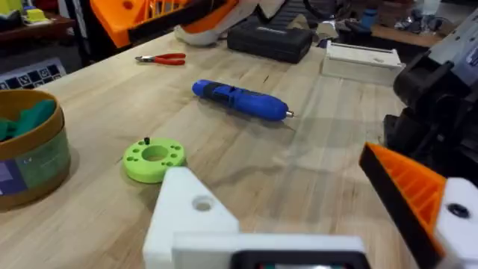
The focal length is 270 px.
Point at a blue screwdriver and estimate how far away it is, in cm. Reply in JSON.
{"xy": [240, 100], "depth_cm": 52.2}
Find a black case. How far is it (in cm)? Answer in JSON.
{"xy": [270, 41], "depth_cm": 77.0}
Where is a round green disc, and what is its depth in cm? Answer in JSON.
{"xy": [154, 158], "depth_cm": 41.6}
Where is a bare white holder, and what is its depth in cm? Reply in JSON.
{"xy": [196, 217], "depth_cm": 11.9}
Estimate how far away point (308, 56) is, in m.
0.841
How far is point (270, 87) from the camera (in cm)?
65.3
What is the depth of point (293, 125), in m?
0.522
